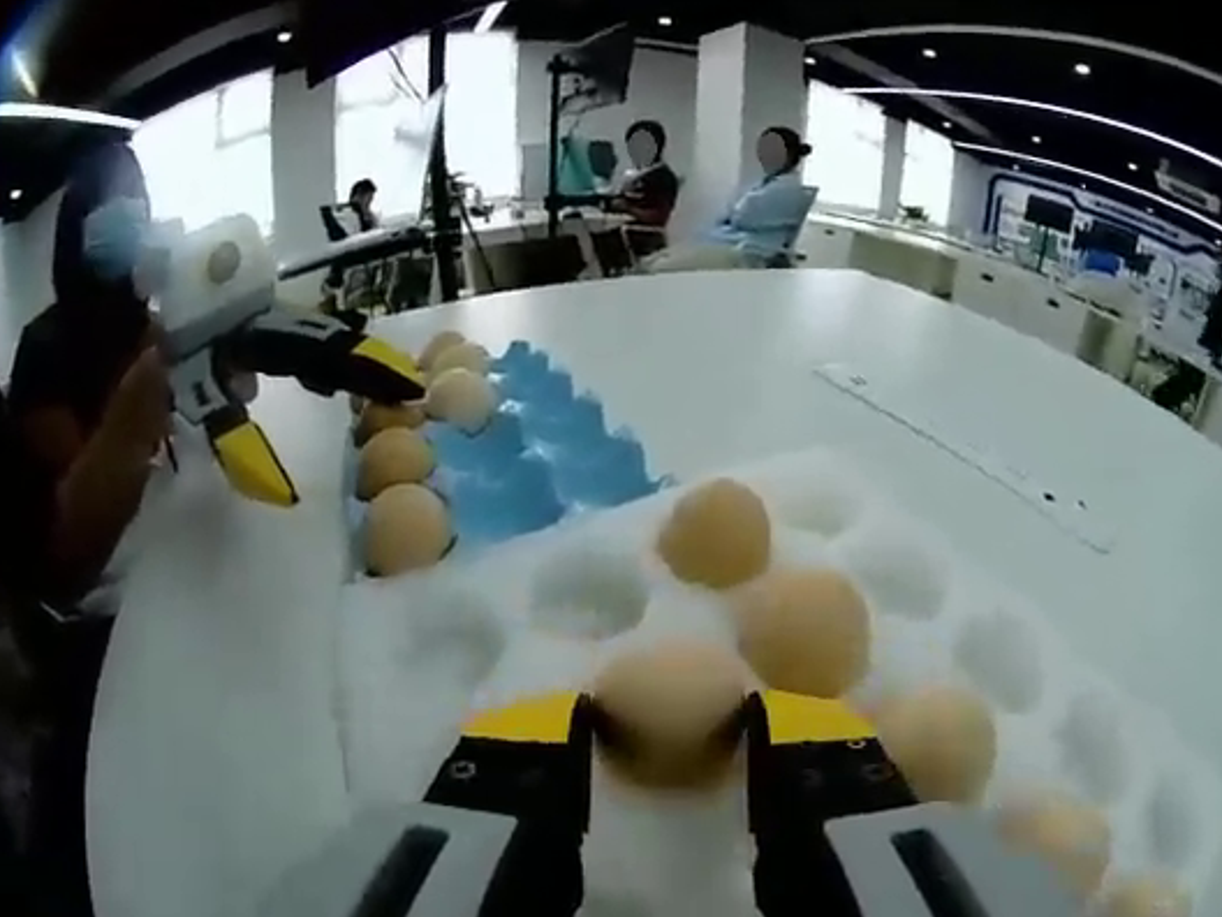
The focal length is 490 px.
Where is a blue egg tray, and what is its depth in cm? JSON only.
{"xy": [549, 461], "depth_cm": 22.2}
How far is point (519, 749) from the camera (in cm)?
7.4
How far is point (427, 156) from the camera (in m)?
0.579
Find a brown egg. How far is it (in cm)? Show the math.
Position in the image: (713, 543)
Edges: (660, 534), (769, 534)
Size in pixels = 769 - 660 = 109 px
Real size: about 4.0 cm
Depth = focal length * real size / size in pixels = 490 * 4.0 / 109 = 18.0 cm
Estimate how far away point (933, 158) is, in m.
5.205
